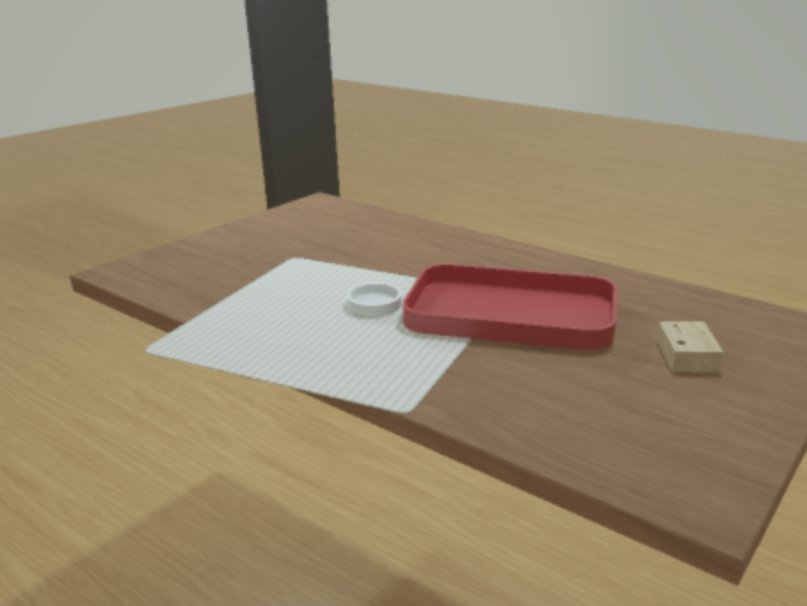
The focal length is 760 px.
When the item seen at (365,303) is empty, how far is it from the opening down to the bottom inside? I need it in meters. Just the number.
0.013
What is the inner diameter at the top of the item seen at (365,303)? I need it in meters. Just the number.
0.066
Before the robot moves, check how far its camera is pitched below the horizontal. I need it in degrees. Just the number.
25
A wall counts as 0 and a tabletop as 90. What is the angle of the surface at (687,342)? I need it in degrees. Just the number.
89
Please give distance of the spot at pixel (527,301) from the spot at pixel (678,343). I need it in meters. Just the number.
0.230
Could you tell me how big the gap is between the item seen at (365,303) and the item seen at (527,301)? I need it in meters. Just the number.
0.013
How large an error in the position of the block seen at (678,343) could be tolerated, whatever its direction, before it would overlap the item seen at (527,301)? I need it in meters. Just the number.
0.053
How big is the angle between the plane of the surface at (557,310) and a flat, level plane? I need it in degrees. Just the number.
0
